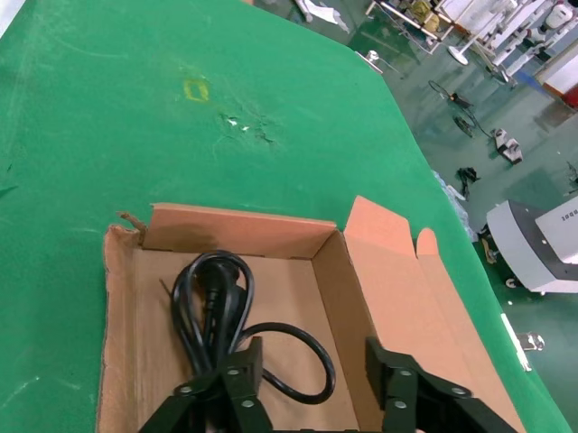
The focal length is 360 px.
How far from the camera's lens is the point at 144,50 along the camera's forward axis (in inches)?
17.35

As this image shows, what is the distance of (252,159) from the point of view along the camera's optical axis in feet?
1.411

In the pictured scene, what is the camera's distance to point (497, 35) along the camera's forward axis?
16.509 ft

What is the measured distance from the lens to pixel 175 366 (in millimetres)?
258

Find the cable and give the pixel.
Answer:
[216, 306]

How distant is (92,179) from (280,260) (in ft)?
0.621

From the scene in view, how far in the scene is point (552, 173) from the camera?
3.817 meters

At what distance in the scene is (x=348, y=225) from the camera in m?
0.361

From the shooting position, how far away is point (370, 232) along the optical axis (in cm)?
39.1

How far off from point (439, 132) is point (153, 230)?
307.7 cm

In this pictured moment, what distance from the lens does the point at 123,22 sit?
450 mm

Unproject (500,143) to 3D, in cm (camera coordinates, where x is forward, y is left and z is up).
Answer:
(340.9, -203.9, 72.8)

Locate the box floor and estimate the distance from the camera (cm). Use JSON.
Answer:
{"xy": [148, 361], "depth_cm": 25.1}

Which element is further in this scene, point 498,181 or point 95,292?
point 498,181

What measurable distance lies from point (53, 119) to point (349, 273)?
1.016ft

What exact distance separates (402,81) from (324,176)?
10.337ft

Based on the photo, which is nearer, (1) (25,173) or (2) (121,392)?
(2) (121,392)

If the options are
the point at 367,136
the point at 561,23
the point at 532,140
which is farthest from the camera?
the point at 561,23

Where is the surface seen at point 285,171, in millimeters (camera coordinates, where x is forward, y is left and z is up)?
(448, 6, 59)
